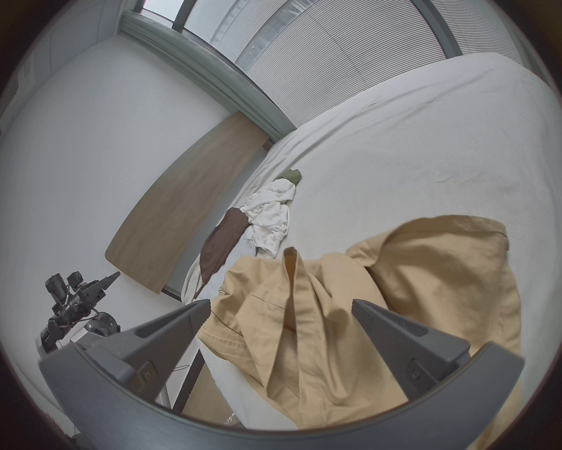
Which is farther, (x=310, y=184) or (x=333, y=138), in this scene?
(x=333, y=138)

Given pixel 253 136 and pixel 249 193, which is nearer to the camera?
pixel 249 193

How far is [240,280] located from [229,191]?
956mm

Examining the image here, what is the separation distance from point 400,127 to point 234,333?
0.540 meters

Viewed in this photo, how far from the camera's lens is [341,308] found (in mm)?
96

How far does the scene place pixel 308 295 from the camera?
13.8cm

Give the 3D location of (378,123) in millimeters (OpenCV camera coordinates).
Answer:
(290, -303, 347)

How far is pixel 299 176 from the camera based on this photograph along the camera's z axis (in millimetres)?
486

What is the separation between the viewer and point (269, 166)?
907 mm

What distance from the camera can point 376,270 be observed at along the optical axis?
0.413 ft

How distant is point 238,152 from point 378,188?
1.125 metres

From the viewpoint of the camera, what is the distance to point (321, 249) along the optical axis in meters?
0.264

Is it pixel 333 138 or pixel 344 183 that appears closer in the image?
pixel 344 183

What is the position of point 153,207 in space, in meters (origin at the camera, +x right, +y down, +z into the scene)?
(-0.740, -0.106, 0.720)

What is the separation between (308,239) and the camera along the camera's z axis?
0.998ft

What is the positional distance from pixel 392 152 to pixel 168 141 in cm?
125.1

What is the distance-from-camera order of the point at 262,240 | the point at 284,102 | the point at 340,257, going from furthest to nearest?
the point at 284,102 > the point at 262,240 > the point at 340,257

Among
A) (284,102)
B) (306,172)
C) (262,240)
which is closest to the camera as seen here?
(262,240)

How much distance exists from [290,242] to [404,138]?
0.351m

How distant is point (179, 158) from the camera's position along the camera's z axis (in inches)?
33.05

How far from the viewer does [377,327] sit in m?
0.061

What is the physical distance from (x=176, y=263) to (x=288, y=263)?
0.872m

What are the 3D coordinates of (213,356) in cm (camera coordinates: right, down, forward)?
(-16.0, 31.1, 27.1)
